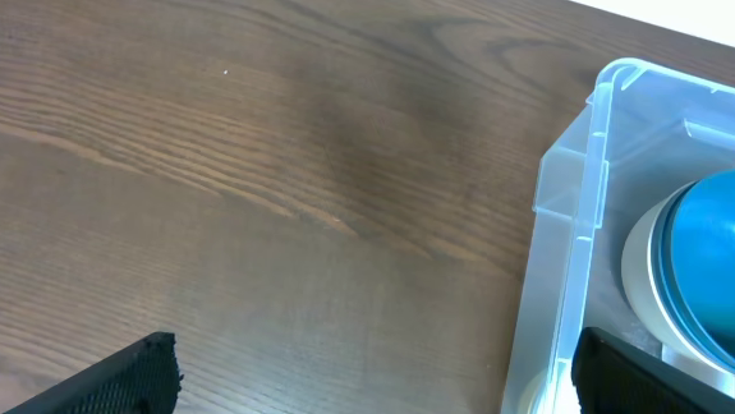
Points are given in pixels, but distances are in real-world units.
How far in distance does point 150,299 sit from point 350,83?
0.943ft

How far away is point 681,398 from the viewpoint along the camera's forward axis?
63 millimetres

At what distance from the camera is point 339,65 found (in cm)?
44.8

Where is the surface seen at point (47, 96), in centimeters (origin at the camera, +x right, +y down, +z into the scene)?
(-32.0, -11.1, 41.0)

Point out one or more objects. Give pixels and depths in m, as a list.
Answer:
- blue bowl (722, 262): 0.379 m

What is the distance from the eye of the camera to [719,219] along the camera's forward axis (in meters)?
0.376

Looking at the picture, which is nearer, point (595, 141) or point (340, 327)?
point (595, 141)

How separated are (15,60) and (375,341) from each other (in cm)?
45.7

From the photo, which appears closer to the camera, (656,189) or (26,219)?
(26,219)

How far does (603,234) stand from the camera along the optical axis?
415 millimetres

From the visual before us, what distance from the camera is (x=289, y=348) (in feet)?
1.201

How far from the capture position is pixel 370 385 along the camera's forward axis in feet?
1.192

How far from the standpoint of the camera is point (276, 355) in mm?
363

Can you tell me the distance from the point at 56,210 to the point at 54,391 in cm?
39.6

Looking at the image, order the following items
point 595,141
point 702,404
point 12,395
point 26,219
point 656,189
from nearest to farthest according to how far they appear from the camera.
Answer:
point 702,404 < point 595,141 < point 12,395 < point 26,219 < point 656,189

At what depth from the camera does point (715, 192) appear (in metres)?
0.345

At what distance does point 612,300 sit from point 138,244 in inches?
17.70

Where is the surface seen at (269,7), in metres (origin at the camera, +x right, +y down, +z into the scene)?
(-0.110, -0.224, 0.461)
